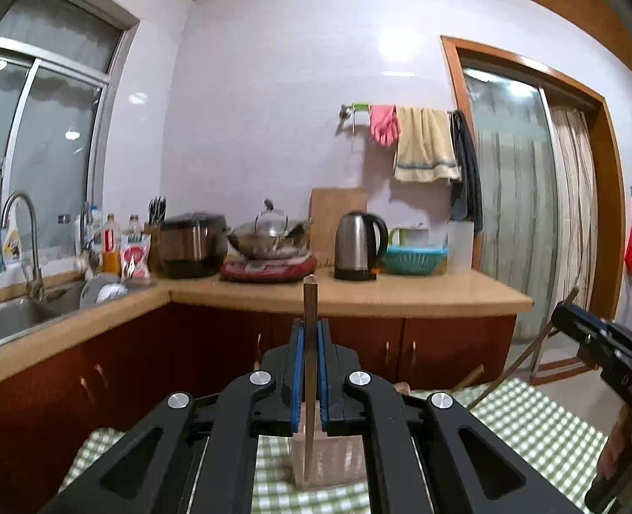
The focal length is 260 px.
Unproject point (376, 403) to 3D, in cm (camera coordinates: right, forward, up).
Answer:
(1.7, 6.2, -4.0)

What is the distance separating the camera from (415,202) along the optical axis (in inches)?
45.20

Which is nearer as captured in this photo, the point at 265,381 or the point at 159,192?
the point at 265,381

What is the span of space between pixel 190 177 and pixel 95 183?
564 mm

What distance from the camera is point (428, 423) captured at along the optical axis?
0.06 m

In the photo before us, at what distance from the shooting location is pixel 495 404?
0.43 meters

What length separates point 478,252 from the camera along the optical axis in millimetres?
1082

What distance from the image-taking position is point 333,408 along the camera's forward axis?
2.59 inches

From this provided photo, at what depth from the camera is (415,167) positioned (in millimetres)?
1061

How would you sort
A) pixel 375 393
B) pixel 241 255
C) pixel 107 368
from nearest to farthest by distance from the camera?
1. pixel 375 393
2. pixel 107 368
3. pixel 241 255

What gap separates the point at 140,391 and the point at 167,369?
14.8cm

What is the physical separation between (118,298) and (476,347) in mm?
1074

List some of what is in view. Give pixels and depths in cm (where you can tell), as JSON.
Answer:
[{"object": "pale slotted basket", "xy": [328, 465], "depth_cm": 27.3}, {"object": "chopstick", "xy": [310, 371]}, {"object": "green-checked tablecloth", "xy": [537, 426]}]

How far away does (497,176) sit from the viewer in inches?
50.66

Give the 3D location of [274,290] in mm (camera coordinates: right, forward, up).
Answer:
(-125, 771, -100)

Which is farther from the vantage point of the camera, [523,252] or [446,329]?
[523,252]

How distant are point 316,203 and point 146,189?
100.2cm

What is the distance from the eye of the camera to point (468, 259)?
917 millimetres
